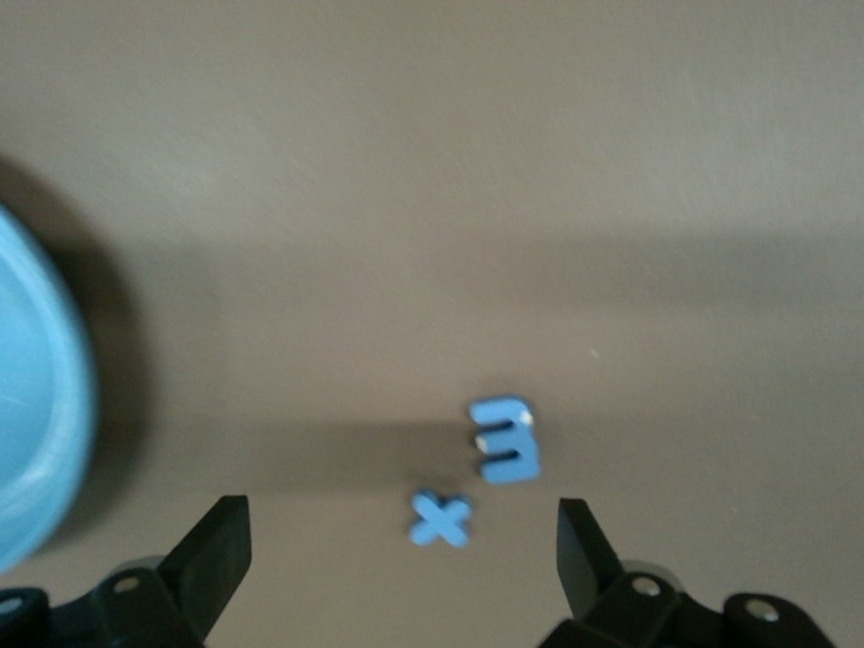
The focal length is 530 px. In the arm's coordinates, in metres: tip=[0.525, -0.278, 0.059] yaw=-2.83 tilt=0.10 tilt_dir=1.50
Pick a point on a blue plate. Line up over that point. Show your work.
Blue plate: at (35, 405)
Going straight down, the gripper lands at: (418, 445)
Gap right in the image ≈ -0.164 m
Gap up in the image ≈ 0.021 m
Image right, in the arm's axes = (cos(yaw), sin(yaw)) = (cos(-2.83), sin(-2.83)) = (-0.952, -0.307)
Image up, in the arm's axes = (-sin(yaw), cos(yaw)) = (0.307, -0.952)
Move = gap right × image right + gap up × image up = -0.164 × (-0.952, -0.307) + 0.021 × (0.307, -0.952) = (0.163, 0.030) m
New position = tip + move = (0.525, -0.278) + (0.163, 0.030) = (0.688, -0.248) m
Distance to move = √(0.163² + 0.030²) = 0.166 m
Lined up already (within 0.02 m)? 0.166 ≥ 0.02, so no
